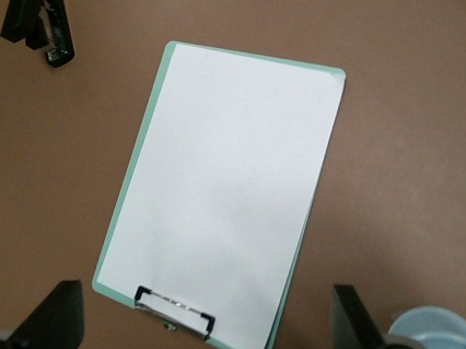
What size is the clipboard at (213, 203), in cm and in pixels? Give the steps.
Actual span ≈ 30.3 cm
Opposite edges: (179, 327), (255, 55)
Span in pixels = sqrt((255 - 179)^2 + (327 - 55)^2) = 282 px
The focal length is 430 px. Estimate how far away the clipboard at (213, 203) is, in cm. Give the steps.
Distance = focal length * actual span / span in pixels = 430 * 30.3 / 282 = 46.2 cm
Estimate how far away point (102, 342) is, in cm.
47.2
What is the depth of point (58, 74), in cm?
57.1
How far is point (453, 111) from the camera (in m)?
0.396
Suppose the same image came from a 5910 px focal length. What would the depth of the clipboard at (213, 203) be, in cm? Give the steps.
Distance = focal length * actual span / span in pixels = 5910 * 30.3 / 282 = 635.0 cm
